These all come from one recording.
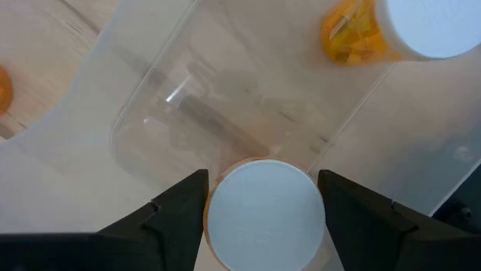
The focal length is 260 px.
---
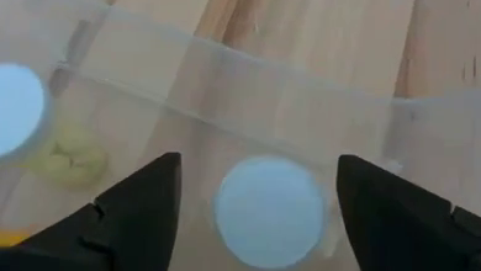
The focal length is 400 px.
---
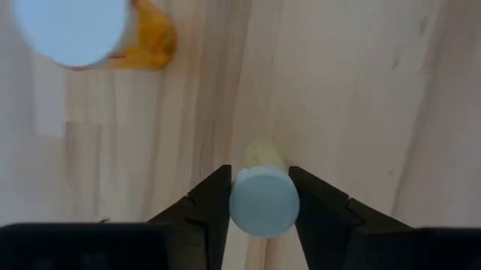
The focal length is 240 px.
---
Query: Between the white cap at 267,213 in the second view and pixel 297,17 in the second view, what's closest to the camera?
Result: white cap at 267,213 in the second view
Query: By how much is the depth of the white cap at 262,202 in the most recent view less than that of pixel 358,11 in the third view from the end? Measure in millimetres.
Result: 20
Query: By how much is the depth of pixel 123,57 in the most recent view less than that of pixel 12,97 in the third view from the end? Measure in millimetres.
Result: 57
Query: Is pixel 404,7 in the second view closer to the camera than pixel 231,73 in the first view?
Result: No.
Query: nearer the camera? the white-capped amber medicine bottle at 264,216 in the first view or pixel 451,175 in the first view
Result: white-capped amber medicine bottle at 264,216 in the first view
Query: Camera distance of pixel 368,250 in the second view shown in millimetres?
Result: 91
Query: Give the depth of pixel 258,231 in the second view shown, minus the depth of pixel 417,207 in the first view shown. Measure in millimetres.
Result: -77
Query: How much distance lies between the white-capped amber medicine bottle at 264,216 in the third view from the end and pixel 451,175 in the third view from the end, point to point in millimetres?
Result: 155
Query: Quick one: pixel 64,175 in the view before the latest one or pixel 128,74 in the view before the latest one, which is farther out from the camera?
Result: pixel 128,74 in the view before the latest one
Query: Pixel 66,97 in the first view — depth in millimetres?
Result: 160
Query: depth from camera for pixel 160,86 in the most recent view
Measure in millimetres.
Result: 157
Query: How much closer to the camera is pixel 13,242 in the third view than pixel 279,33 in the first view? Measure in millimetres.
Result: 119
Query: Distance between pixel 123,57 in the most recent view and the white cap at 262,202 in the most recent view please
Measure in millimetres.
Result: 83
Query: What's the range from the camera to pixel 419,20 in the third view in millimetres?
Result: 142
